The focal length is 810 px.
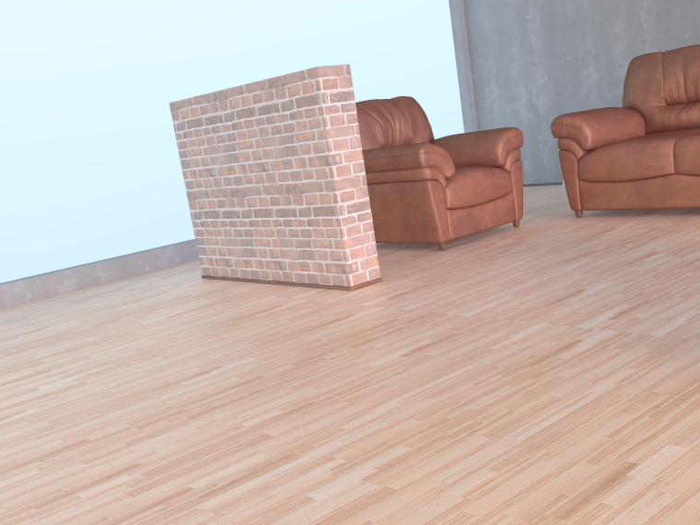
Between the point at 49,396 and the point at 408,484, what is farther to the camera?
the point at 49,396

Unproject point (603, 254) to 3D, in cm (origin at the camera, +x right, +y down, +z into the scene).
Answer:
(122, -4, 389)

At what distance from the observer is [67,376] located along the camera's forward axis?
3.13 metres

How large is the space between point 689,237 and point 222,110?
251 centimetres

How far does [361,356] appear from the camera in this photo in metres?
2.78

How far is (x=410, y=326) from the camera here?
10.1 ft

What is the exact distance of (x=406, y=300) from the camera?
355cm

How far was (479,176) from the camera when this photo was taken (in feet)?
15.8

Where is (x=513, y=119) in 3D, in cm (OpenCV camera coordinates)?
(150, -131, 748)

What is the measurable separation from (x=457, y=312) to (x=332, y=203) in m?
1.00

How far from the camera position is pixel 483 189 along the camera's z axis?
483 centimetres

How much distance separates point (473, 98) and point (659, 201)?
3.37 metres

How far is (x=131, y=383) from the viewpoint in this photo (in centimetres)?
289

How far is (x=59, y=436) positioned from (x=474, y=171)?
10.1 ft

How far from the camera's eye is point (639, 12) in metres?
6.36

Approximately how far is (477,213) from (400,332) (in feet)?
6.51

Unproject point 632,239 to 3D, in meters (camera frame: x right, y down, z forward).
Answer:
(1.45, -0.12, 4.15)

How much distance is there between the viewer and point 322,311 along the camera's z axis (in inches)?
140

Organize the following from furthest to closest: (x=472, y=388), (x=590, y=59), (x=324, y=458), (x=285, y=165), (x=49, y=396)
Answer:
(x=590, y=59), (x=285, y=165), (x=49, y=396), (x=472, y=388), (x=324, y=458)

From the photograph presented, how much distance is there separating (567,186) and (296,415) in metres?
3.35

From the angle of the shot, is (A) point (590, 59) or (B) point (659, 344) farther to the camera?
(A) point (590, 59)

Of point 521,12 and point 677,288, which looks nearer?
point 677,288

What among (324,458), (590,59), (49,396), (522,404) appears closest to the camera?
(324,458)
